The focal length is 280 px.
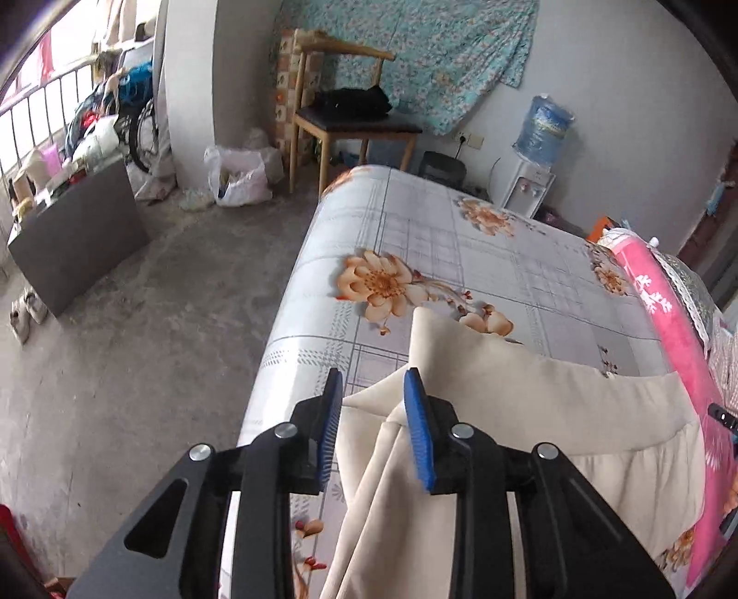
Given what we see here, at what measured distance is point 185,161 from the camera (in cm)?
101.7

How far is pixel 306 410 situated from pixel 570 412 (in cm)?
18.8

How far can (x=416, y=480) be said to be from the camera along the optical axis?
13.9 cm

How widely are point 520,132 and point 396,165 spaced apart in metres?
0.77

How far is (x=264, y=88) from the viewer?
1088 mm

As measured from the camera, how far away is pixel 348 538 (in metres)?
0.12

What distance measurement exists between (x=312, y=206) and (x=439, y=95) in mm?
960

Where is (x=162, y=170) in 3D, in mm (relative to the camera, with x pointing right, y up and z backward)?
(-1030, 701, -1002)

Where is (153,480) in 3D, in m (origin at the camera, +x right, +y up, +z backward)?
(-0.521, -0.411, -0.443)

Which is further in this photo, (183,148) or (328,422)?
(183,148)

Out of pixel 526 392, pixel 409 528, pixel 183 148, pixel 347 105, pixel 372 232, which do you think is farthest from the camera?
pixel 183 148

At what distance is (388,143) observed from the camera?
4.341ft

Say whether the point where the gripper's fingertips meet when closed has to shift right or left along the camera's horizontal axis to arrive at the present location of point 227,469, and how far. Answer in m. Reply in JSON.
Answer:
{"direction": "left", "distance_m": 0.040}

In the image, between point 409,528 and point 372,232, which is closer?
point 409,528

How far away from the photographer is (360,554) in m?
0.11

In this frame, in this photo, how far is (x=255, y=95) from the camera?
1055mm

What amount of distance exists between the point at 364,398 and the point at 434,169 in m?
1.31

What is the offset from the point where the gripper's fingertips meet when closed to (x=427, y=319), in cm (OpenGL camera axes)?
(4.0, 2.9, -5.9)

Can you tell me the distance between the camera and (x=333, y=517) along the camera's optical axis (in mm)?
141

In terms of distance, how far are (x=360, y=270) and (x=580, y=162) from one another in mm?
1964

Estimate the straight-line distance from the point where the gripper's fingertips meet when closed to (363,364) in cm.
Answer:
8.3

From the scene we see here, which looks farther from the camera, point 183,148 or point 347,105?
point 183,148

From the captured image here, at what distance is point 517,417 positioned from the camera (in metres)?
0.15

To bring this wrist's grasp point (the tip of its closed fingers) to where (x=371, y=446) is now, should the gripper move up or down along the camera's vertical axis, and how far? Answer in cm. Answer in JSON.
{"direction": "down", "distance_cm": 4.6}

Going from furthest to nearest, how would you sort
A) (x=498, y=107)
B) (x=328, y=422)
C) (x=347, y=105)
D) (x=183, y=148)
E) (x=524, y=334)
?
1. (x=498, y=107)
2. (x=183, y=148)
3. (x=347, y=105)
4. (x=524, y=334)
5. (x=328, y=422)

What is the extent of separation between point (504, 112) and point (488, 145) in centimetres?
24.8

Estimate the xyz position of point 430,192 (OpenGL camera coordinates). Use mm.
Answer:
(98, 189, -418)
